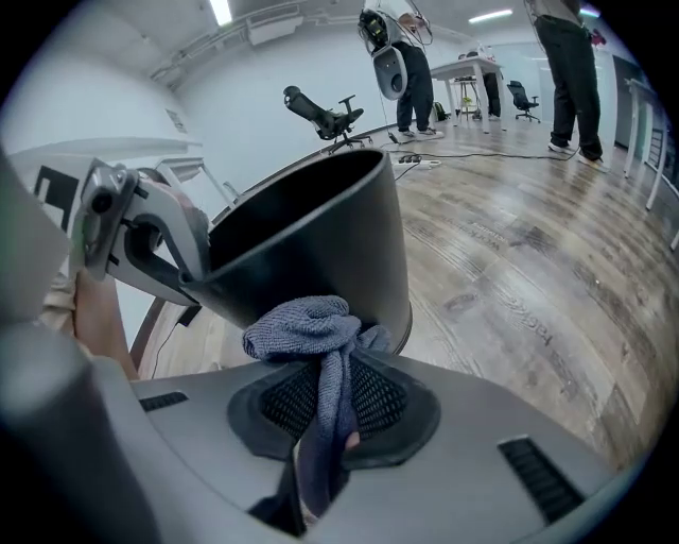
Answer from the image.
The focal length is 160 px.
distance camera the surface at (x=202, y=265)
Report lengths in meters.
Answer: 0.113
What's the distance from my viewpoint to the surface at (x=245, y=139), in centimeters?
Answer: 229.3
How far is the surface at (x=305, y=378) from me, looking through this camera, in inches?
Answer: 3.0
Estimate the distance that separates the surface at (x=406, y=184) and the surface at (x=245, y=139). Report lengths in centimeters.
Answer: 337.5
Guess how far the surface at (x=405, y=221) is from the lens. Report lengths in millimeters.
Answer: 444
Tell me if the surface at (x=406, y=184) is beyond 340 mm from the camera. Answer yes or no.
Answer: Yes
